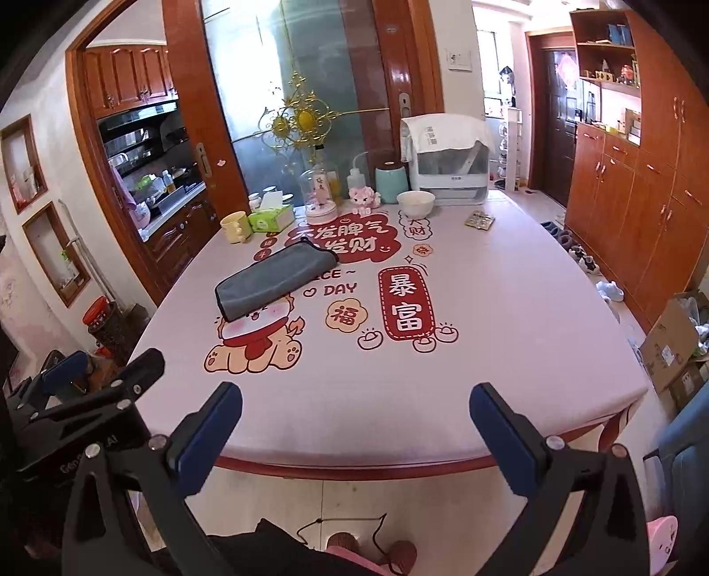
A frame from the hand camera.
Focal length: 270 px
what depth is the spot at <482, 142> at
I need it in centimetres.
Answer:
Somewhere near 61.9 cm.
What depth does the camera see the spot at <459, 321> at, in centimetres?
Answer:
Depth: 46.5 cm.
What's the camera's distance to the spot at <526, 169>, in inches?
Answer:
I'd say 103.8 in.
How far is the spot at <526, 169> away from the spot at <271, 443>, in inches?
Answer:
About 148.3 in apart.
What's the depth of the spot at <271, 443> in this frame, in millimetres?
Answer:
348 mm.
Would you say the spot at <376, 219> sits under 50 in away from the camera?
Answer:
Yes.
